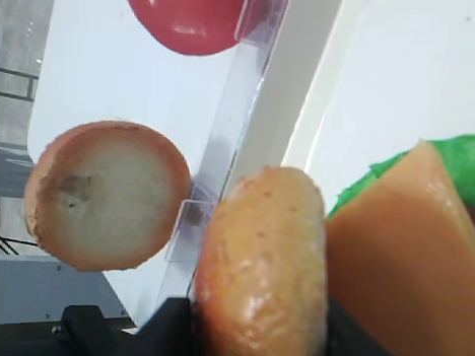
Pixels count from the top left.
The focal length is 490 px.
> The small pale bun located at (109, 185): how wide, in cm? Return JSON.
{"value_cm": 9.1}
